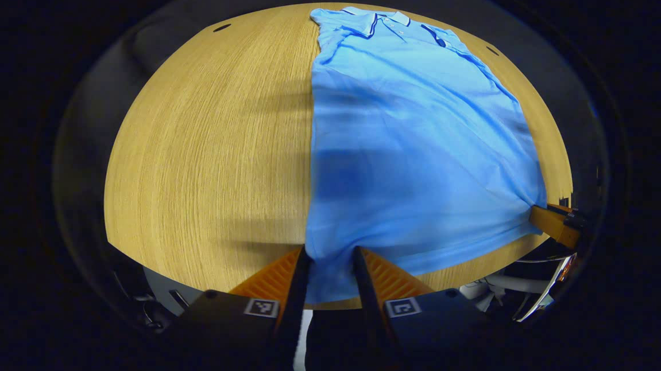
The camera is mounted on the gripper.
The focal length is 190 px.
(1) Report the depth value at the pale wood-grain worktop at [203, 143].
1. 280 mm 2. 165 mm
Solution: 2
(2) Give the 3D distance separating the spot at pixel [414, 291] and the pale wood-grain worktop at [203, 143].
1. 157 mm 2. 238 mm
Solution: 2
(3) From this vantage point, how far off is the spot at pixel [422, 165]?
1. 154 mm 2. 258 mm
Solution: 1
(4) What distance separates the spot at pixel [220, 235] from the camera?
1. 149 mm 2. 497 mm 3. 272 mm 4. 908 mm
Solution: 1
